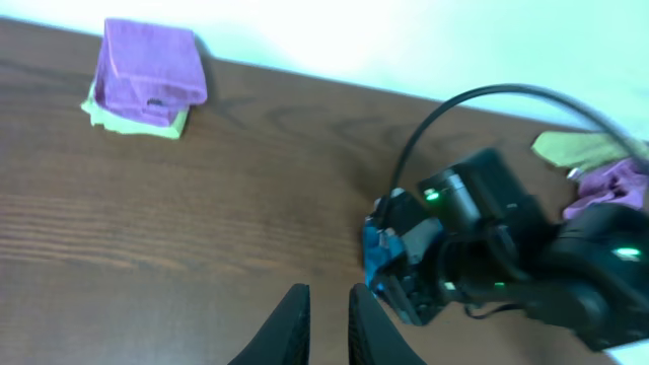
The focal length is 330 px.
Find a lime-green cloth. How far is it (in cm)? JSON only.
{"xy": [116, 123], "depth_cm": 44.8}
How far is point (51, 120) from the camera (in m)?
0.45
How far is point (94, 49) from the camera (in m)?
0.51
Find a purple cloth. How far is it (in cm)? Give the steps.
Position in the image: (149, 77)
Edges: (98, 66), (205, 82)
Span in pixels = sqrt((205 - 98)^2 + (82 - 66)^2) = 108 px
Physical span: about 14.6 cm
Distance from the camera = focal length * physical span / span in pixels = 330 * 14.6 / 108 = 44.6 cm
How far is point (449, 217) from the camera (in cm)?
26.5
